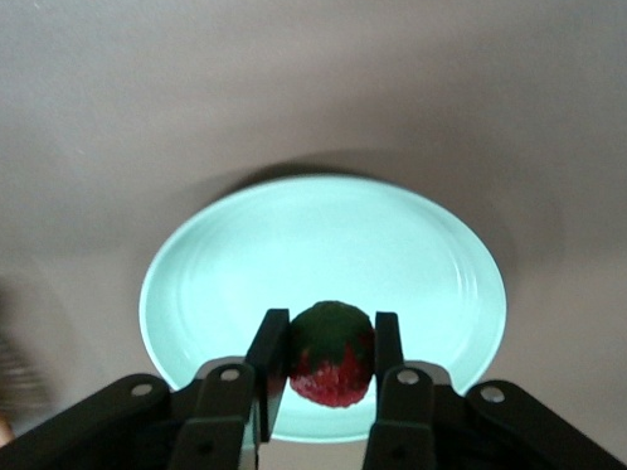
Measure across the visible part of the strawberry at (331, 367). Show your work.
Actual size ≈ 3.2 cm
Edge pixels: (331, 301), (331, 407)
Size in the image = 407 - 301 = 106 px
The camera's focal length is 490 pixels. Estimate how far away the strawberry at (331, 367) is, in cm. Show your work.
Distance = focal length · actual size / size in the image = 490 · 3.2 / 106 = 14.8 cm
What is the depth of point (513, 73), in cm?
22.7
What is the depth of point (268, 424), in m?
0.13
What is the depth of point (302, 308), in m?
0.28
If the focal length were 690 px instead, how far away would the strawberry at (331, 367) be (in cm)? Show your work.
Distance = focal length · actual size / size in the image = 690 · 3.2 / 106 = 20.8 cm
